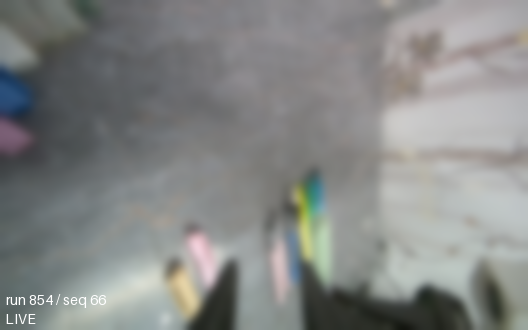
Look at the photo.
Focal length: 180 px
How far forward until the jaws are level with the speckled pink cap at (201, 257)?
6 cm
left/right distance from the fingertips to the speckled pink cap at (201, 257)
Left 6 cm
